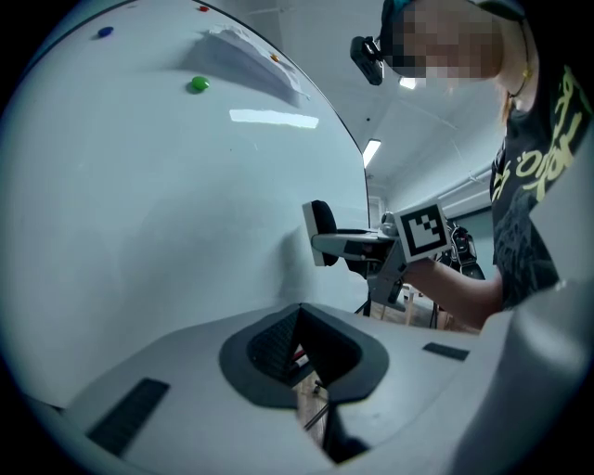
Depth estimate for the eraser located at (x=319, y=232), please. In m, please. approximately 0.216 meters
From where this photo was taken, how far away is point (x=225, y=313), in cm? approximately 14.5 centimeters
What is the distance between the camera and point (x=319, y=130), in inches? approximately 13.7 inches
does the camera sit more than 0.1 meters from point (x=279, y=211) yes
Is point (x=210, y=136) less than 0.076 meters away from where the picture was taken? no
